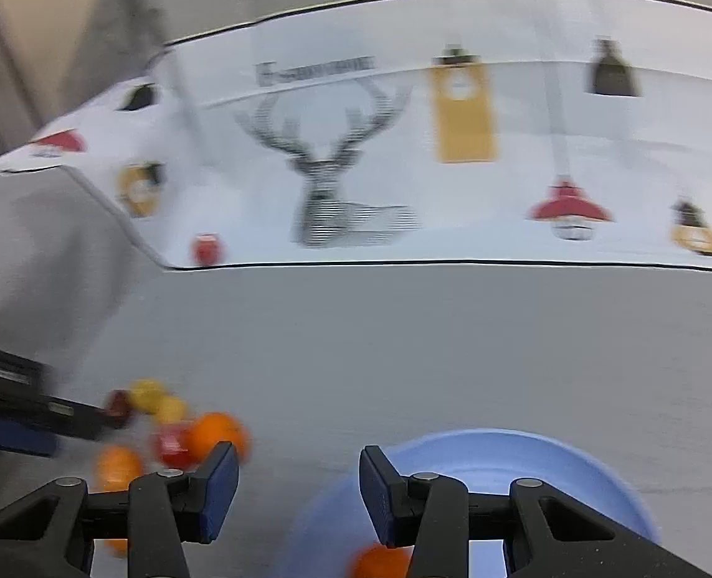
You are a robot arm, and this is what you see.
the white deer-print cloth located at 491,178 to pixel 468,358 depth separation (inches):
5.0
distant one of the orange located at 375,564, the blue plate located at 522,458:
blue plate
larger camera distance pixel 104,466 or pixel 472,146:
pixel 472,146
